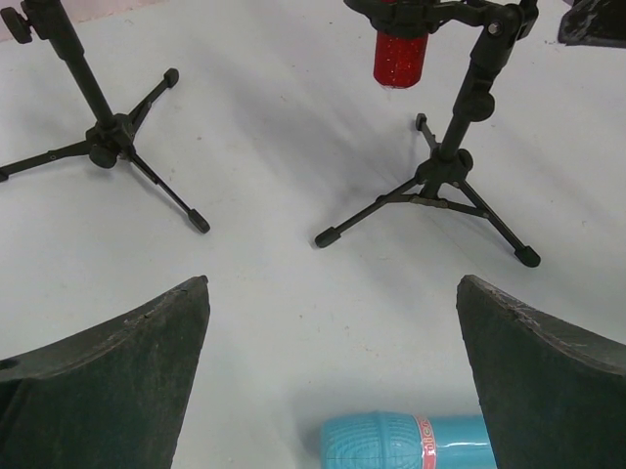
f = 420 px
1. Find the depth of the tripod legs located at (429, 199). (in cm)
38.3
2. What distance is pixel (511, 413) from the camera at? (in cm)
10.1
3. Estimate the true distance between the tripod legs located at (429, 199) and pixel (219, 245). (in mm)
194
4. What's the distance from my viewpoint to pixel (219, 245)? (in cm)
37.3
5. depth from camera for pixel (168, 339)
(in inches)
4.6
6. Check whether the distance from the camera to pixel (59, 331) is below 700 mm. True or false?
true
